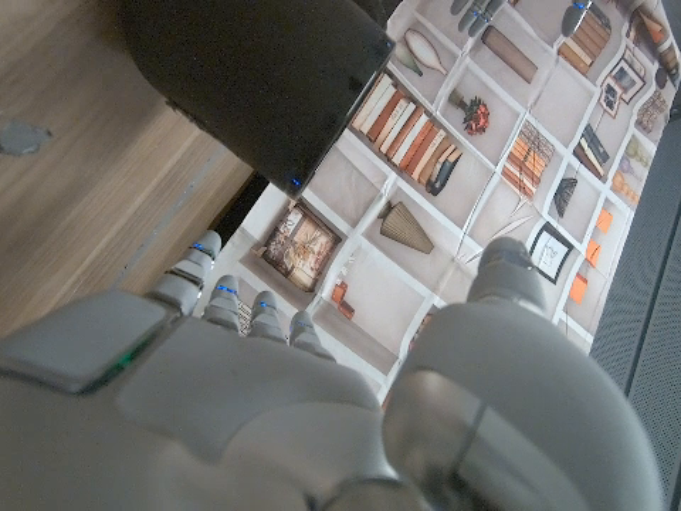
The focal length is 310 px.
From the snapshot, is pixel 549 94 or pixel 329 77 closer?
pixel 329 77

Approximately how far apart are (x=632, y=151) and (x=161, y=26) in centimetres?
118.3

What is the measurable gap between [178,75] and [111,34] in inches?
1.40

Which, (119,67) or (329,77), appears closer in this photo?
(329,77)

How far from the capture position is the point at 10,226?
0.497ft

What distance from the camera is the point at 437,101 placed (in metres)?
0.732

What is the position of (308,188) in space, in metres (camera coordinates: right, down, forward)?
(-0.064, -0.121, 0.613)

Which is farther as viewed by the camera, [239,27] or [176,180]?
[176,180]

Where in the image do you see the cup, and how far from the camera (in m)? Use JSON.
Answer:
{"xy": [253, 70], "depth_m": 0.134}

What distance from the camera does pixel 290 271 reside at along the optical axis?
56.6cm

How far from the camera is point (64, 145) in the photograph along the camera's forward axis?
0.153 m

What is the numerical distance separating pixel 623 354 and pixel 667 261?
438 millimetres

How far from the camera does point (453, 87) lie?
75.6 cm

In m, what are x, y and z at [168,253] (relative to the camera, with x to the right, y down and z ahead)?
(-0.240, -0.002, 0.423)

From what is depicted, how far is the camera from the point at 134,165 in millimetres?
221

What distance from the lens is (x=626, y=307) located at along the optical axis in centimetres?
139.5

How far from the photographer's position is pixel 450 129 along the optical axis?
730 mm

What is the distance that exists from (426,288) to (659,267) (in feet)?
4.551
